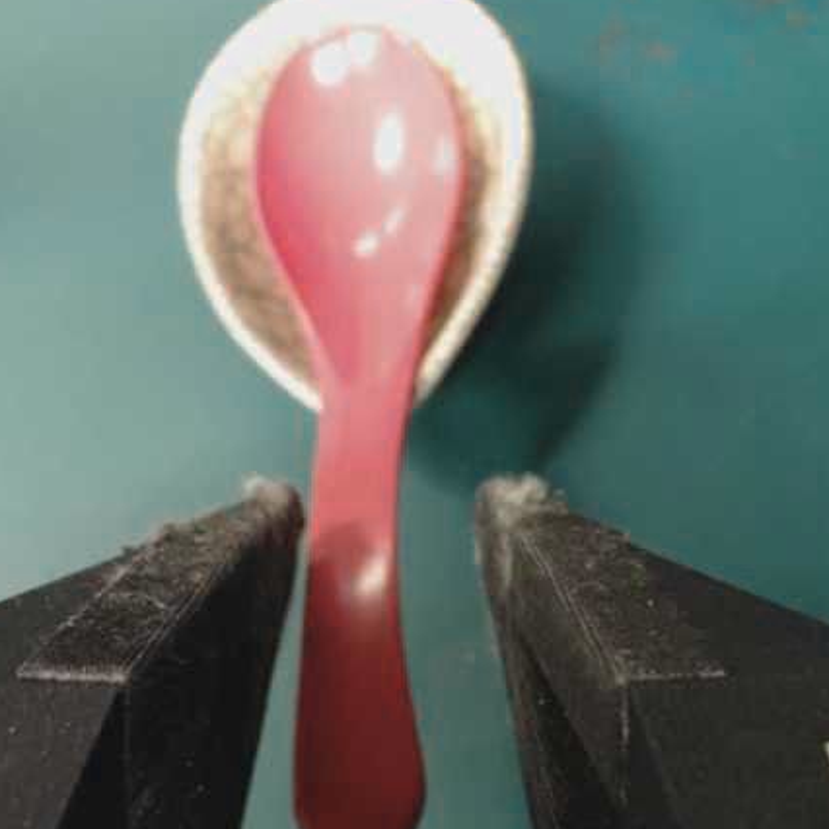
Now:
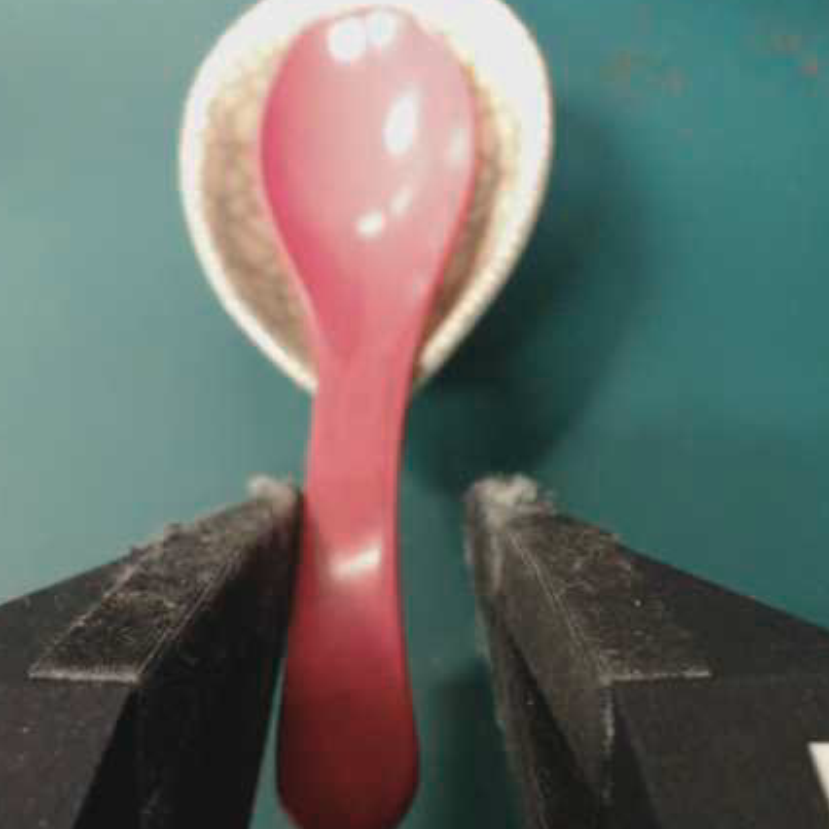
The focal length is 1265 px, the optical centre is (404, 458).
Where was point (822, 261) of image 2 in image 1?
[818, 219]
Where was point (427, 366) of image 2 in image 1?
[426, 380]
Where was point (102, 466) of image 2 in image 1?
[141, 488]
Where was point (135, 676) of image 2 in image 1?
on the gripper
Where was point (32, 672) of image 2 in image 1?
on the gripper
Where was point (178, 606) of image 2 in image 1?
on the gripper
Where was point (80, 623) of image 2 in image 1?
on the gripper
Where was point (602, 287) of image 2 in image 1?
[602, 267]
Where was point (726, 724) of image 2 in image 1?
on the gripper
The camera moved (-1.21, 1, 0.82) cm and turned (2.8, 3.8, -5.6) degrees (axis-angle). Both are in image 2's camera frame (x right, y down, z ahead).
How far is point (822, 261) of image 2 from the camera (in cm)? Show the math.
Match in image 1: (818, 219)
Lens distortion: small
Corrected for the turn = (818, 219) rotated by (-2.8, -3.8, 5.6) degrees = (742, 323)
Shift in x = 742 - 822 = -80 px
Pixels from centre = 742 - 404 = 338 px
Depth = (focal length * move right - pixels from centre * move ahead) / shift = (1265 * (-1.21) - 338 * 0.82) / (-80) = (-1530.65 - 277.16) / (-80) = -1807.81 / (-80) = 22.6 cm
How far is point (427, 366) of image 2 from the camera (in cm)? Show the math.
Match in image 1: (426, 380)
Lens distortion: small
Corrected for the turn = (426, 380) rotated by (-2.8, -3.8, 5.6) degrees = (347, 440)
Shift in x = 347 - 427 = -80 px
Pixels from centre = 347 - 404 = -57 px
Depth = (focal length * move right - pixels from centre * move ahead) / shift = (1265 * (-1.21) - (-57) * 0.82) / (-80) = (-1530.65 - (-46.74)) / (-80) = -1483.91 / (-80) = 18.5 cm
